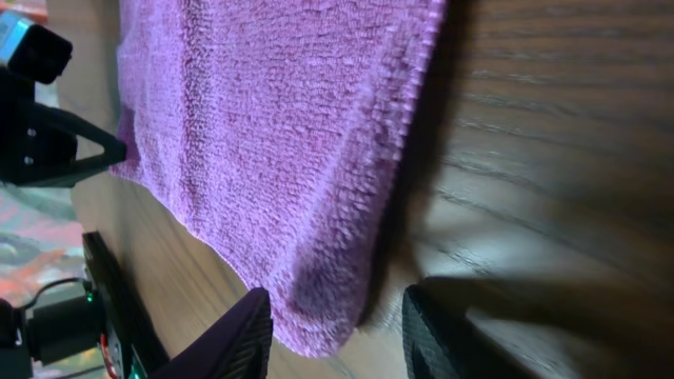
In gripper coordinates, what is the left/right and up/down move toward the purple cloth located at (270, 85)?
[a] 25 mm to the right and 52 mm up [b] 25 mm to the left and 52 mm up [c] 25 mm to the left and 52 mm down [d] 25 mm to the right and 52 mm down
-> [b] 25 mm to the left and 52 mm up
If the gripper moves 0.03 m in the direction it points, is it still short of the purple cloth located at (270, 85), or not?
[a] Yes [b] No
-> [a] Yes
